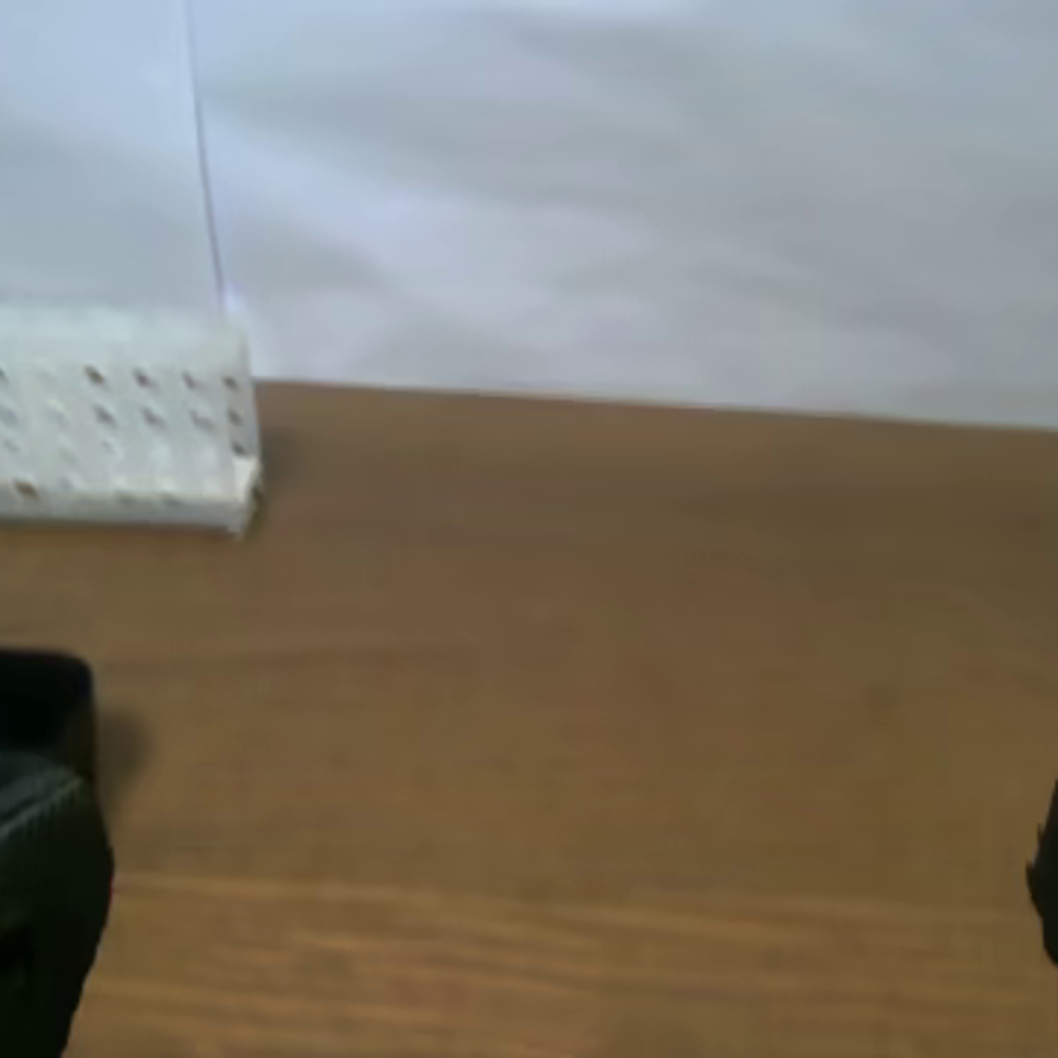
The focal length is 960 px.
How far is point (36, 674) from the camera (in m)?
0.321
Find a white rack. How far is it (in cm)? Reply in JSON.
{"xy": [16, 409], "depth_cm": 43.2}
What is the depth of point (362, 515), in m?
0.491
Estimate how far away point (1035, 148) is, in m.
0.550
